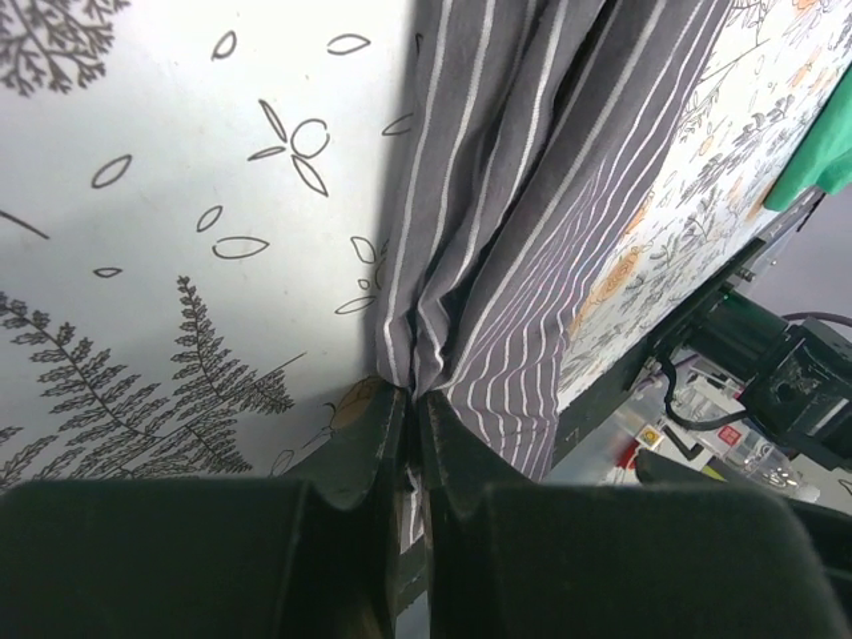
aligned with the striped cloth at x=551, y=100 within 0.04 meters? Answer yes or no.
no

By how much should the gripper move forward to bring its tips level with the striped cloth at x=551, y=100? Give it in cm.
1.3 centimeters

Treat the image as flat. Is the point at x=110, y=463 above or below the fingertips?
below

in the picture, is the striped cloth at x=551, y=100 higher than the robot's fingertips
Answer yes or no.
yes

